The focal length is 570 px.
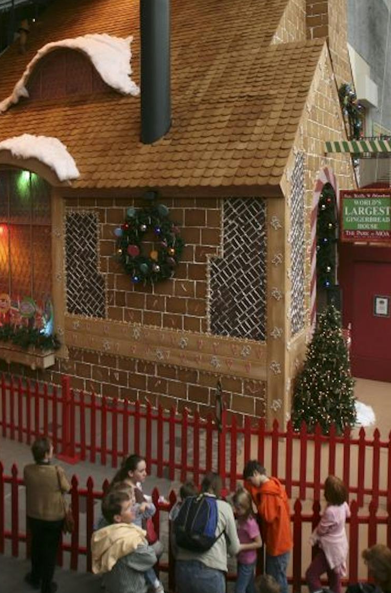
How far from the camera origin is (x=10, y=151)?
943 cm

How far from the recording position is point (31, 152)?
9192mm

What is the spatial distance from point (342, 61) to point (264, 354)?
6.76m

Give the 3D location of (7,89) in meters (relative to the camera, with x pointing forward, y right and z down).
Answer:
(12.60, -4.37, -4.80)

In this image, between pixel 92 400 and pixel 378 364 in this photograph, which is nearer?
pixel 92 400

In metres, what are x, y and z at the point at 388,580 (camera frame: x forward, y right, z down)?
(3.86, 1.17, 1.69)

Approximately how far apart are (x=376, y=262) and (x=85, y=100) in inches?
244

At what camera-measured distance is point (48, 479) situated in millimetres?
5152

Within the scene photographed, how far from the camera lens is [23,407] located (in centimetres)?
1006

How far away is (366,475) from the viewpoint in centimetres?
767

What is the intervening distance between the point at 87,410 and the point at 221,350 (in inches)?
107

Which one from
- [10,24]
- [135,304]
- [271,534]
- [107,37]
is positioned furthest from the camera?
[10,24]

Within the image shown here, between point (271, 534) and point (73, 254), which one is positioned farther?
point (73, 254)

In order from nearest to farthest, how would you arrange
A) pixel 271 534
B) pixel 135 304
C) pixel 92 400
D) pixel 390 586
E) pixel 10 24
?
pixel 390 586, pixel 271 534, pixel 92 400, pixel 135 304, pixel 10 24

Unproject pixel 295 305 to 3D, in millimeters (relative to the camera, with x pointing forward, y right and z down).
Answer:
(8409, 1436, 88)

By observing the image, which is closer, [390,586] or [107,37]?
[390,586]

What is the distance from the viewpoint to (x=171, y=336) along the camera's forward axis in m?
8.85

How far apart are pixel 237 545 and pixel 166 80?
6999mm

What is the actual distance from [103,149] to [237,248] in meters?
3.09

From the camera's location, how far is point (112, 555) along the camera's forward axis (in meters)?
4.04

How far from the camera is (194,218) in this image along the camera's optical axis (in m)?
8.41

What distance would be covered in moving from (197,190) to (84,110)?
3686mm

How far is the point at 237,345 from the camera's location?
8306 mm
